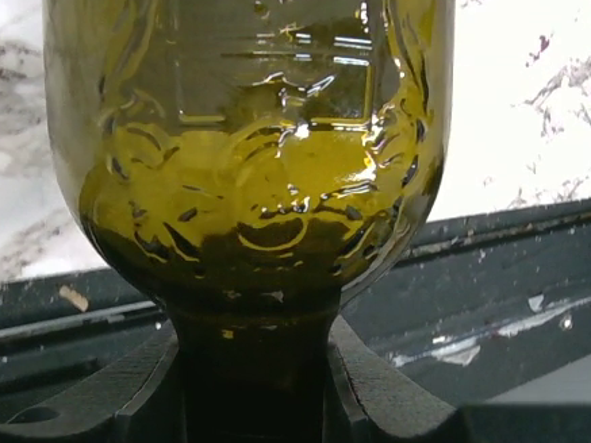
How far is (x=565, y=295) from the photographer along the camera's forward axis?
0.385 m

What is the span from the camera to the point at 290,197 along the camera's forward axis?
0.244 ft

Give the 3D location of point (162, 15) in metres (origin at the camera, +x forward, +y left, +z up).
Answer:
(0.069, 0.017, 0.026)

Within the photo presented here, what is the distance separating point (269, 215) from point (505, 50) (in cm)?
24.2

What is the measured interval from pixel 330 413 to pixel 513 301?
295 mm

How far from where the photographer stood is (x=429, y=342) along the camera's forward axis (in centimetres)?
32.0

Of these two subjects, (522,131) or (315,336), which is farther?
(522,131)

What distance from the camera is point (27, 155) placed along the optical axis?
6.90 inches

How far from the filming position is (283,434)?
0.322ft

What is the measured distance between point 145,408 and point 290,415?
0.030m

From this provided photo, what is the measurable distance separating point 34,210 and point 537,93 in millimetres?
261

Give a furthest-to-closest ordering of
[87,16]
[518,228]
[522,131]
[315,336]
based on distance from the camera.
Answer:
[518,228], [522,131], [315,336], [87,16]

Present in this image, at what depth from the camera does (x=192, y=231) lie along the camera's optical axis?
0.076 meters

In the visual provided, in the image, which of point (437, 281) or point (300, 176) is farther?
point (437, 281)

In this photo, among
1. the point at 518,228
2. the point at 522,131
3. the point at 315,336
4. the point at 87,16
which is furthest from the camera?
the point at 518,228

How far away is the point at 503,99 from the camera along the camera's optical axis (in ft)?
0.931

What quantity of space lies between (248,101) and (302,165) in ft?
0.037

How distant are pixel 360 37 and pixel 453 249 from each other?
25.4 centimetres

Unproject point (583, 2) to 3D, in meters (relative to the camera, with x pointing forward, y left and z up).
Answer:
(0.291, -0.155, 0.118)

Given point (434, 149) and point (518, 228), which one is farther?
point (518, 228)

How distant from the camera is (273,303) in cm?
8.7

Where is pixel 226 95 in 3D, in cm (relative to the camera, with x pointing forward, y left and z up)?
(7.1, 0.9, 1.7)

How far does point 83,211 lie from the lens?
8.3 cm
